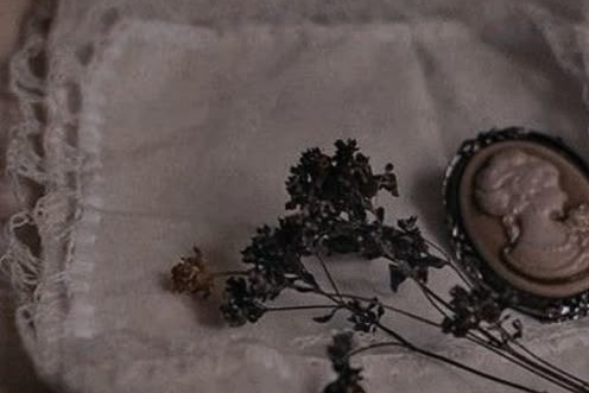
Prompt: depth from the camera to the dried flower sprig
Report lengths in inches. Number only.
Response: 15.9

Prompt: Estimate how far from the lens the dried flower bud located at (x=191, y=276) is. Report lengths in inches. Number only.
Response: 16.1

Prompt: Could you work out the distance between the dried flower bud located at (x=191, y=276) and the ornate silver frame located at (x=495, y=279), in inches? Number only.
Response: 2.5

